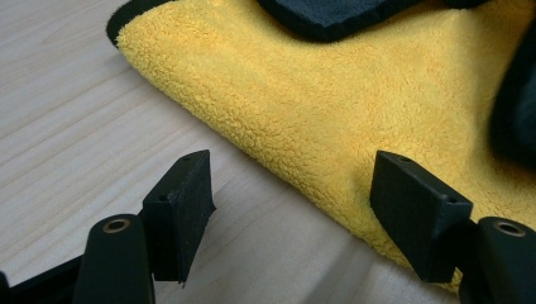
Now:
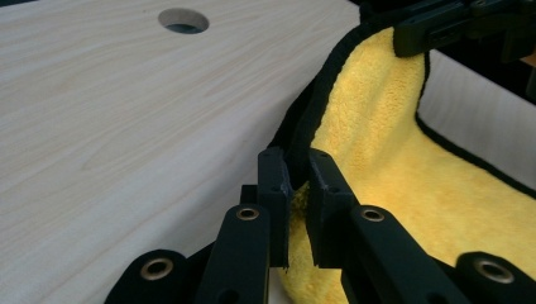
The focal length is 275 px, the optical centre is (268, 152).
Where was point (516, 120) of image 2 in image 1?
out of view
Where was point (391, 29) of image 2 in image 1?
out of view
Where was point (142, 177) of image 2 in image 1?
[103, 48]
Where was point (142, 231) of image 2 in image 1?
[97, 92]
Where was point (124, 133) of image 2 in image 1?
[90, 13]
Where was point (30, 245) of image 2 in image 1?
out of view
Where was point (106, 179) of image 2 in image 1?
[67, 51]
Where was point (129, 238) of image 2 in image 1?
[83, 99]
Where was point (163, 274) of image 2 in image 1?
on the gripper
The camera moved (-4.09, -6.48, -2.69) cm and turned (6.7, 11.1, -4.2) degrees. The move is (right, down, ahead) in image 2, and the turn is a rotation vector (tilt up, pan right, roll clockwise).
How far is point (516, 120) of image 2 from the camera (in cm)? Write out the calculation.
Match in image 1: out of view, so can't triangulate
Estimated depth ≈ 31.0 cm
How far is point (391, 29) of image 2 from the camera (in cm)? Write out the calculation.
Match in image 1: out of view, so can't triangulate
Estimated depth ≈ 17.7 cm
